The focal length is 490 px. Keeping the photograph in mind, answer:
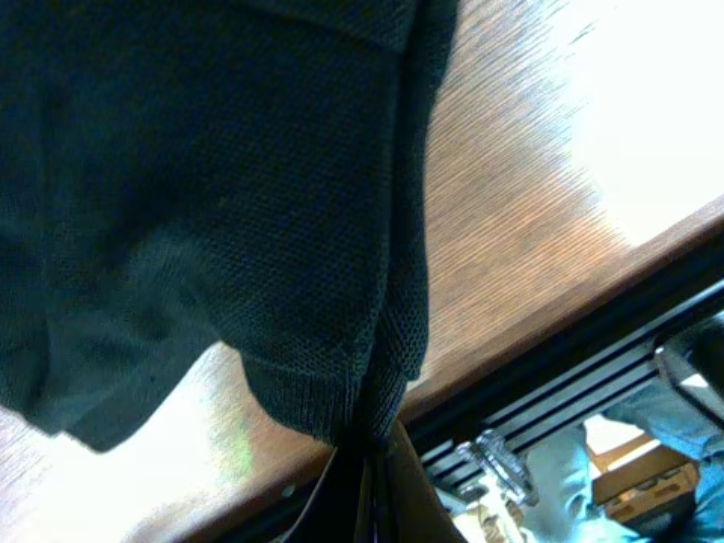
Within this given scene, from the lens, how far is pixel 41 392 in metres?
0.154

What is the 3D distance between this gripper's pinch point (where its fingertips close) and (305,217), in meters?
0.047

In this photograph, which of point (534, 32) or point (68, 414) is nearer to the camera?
point (534, 32)

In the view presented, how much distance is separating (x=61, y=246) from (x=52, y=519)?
0.176 meters

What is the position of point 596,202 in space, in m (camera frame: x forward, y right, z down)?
(0.178, 0.087, -0.025)

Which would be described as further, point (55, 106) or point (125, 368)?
point (125, 368)

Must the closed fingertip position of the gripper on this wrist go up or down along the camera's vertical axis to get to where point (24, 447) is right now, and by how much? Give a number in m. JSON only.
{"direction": "down", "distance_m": 0.035}

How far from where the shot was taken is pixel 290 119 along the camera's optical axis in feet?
0.321

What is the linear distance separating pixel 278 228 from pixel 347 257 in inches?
0.62

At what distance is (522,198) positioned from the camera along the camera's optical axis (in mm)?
168

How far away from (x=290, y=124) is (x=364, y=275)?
0.110 ft

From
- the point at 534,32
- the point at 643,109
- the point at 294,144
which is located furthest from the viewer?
the point at 643,109

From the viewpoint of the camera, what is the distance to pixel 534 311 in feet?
0.699

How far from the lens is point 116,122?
0.365ft

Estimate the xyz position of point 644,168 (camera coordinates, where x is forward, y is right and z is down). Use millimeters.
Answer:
(172, 102, -37)

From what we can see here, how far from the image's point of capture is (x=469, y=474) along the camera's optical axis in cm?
25.9

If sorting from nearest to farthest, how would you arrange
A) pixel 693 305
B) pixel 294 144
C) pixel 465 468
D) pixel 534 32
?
pixel 294 144
pixel 534 32
pixel 693 305
pixel 465 468

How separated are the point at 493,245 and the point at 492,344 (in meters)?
0.061

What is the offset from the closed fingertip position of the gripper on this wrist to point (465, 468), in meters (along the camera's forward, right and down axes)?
(0.159, 0.051, 0.069)

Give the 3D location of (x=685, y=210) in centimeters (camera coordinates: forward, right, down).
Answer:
(19.2, 13.1, -2.5)

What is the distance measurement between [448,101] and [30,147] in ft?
0.353

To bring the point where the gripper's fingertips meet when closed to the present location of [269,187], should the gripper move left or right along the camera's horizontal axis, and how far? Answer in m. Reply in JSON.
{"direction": "left", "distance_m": 0.021}

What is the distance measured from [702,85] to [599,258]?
0.240ft

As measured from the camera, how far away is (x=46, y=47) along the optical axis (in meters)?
0.107

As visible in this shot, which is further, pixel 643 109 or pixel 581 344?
pixel 581 344

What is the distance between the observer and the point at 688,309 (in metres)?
0.208

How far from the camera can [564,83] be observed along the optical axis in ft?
0.466
